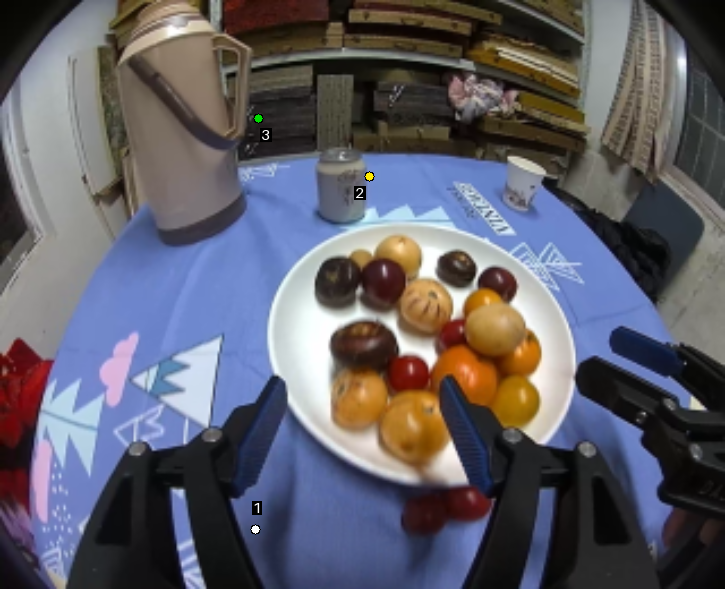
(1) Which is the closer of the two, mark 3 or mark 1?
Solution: mark 1
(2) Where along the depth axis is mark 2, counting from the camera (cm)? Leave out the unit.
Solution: 46.5
